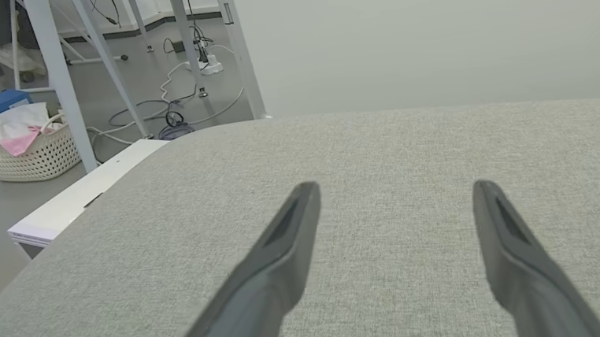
**Question:** Need depth of point (x=2, y=187) from the camera. Use mm. No need to be exact. Tell me briefly.
**Answer:** It's roughly 1444 mm from the lens.

**Question:** Next: point (x=36, y=220) or point (x=329, y=28), which is closer to the camera? Tell me briefly.
**Answer:** Point (x=329, y=28) sits closer.

**Question:** Point (x=329, y=28) from point (x=229, y=155), distance? Use mm. No need to be exact. Tell me briefly.
**Answer:** Around 344 mm, point to point.

